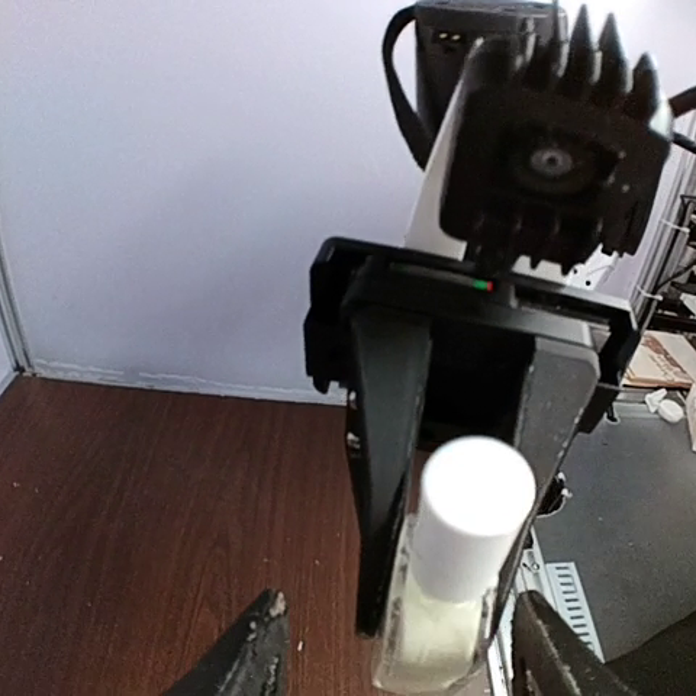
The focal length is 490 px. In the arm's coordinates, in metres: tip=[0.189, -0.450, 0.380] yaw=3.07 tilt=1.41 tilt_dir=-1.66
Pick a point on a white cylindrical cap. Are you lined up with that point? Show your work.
White cylindrical cap: pixel (477, 479)
Spot straight below the gripper: (401, 615)
Offset right in the image ≈ 0.005 m
Offset up in the image ≈ -0.003 m
Image right, in the arm's axes = (cos(yaw), sin(yaw)) = (cos(3.07), sin(3.07)) = (-0.997, 0.072)
Image up, in the arm's axes = (-sin(yaw), cos(yaw)) = (-0.072, -0.997)
Move = offset right * image right + offset up * image up = 0.005 * (-0.997, 0.072) + (-0.003) * (-0.072, -0.997) = (-0.005, 0.003) m
New position = tip + move = (0.189, -0.450) + (-0.005, 0.003) = (0.184, -0.447) m
Distance to move = sqrt((-0.005)^2 + 0.003^2) = 0.006 m
Lined up (within 0.02 m)? 0.006 < 0.02, so yes
